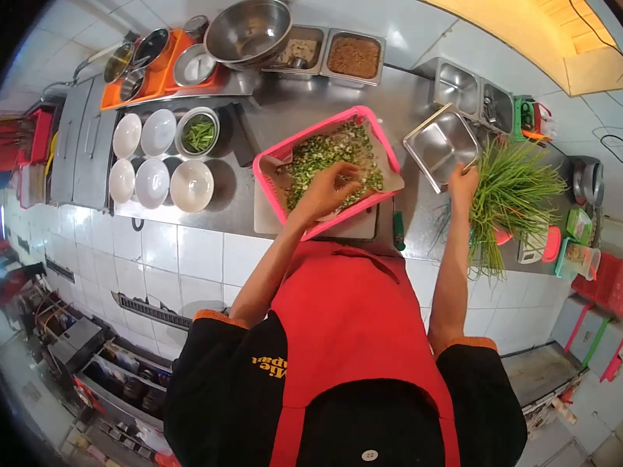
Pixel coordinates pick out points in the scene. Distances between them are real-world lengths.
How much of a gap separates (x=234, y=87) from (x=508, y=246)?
1154 mm

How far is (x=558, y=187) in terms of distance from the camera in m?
0.39

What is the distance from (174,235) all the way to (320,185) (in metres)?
1.64

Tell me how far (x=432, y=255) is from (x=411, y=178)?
0.27m

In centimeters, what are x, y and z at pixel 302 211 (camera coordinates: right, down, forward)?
(-1.6, -3.9, 42.9)

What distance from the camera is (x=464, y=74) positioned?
51.5cm

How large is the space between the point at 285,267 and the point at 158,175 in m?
0.55

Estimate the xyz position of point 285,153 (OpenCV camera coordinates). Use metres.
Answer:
(-0.071, -0.213, 0.611)

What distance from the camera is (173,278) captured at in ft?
5.61

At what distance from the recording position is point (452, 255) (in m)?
0.43

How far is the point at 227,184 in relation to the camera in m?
0.68

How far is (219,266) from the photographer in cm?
166.7

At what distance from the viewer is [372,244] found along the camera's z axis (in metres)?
0.70

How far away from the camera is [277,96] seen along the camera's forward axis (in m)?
0.65

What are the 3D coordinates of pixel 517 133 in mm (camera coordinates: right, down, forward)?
(646, -333, 505)

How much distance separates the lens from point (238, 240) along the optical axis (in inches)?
62.64

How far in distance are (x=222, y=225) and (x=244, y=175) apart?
0.17 meters

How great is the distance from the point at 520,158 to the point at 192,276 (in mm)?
2037
